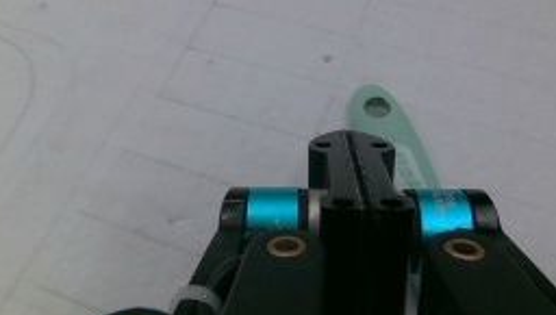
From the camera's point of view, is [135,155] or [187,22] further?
[187,22]

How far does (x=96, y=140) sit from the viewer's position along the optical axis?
134 mm

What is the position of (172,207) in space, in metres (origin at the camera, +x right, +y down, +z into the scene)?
(-0.027, 0.013, 0.122)

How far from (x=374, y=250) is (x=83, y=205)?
0.082m

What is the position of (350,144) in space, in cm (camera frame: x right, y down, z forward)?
(1.5, -0.3, 9.6)

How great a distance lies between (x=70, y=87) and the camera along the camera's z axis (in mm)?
143

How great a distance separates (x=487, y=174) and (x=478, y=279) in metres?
0.066

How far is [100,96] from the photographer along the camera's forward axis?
5.56 inches

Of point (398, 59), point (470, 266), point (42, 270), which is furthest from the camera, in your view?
point (398, 59)

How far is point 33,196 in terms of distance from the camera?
0.127 metres

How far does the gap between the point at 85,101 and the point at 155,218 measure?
4.5cm

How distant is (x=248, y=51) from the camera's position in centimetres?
14.6

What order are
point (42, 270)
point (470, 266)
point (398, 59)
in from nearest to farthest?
point (470, 266), point (42, 270), point (398, 59)

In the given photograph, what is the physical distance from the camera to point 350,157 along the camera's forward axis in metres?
0.091

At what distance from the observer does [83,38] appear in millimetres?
153

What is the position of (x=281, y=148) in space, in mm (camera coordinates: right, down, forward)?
(1, -2, 128)

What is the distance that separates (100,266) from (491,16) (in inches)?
5.33

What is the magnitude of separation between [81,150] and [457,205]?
10.0 centimetres

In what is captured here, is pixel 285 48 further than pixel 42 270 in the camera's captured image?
Yes

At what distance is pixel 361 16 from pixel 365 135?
2.60 inches

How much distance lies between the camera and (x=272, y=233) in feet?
0.235

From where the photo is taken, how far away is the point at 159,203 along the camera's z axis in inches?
4.84
